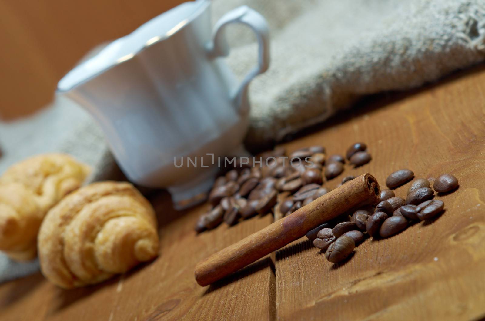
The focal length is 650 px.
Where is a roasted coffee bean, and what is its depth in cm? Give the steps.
Position in the image: (340, 249)
Endpoints: (327, 259), (353, 239)
Size in the image = √((353 − 327)² + (259 − 239)²) = 33 px
Real size ≈ 1.1 cm
Depth = focal length × real size ÷ size in the image = 650 × 1.1 ÷ 33 = 21.7 cm
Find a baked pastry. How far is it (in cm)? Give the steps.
Position in the image: (96, 234)
Endpoints: (40, 263), (152, 207)
Size in the image = √((152 − 40)² + (263 − 207)²) = 125 px
Real size ≈ 5.6 cm
Depth = focal length × real size ÷ size in the image = 650 × 5.6 ÷ 125 = 29.1 cm
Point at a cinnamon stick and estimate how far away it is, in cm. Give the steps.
Position in the image: (288, 228)
Endpoints: (196, 278), (377, 182)
Size in the image = √((377 − 196)² + (278 − 182)²) = 205 px
Real size ≈ 7.4 cm
Depth = focal length × real size ÷ size in the image = 650 × 7.4 ÷ 205 = 23.5 cm
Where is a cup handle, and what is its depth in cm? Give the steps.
Position in the image: (223, 48)
Endpoints: (240, 6), (246, 112)
Size in the image = √((246 − 240)² + (112 − 6)²) = 106 px
Real size ≈ 4.9 cm
Depth = focal length × real size ÷ size in the image = 650 × 4.9 ÷ 106 = 30.0 cm
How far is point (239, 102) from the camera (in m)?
0.32
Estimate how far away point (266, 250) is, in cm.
23.4
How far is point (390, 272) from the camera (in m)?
0.20
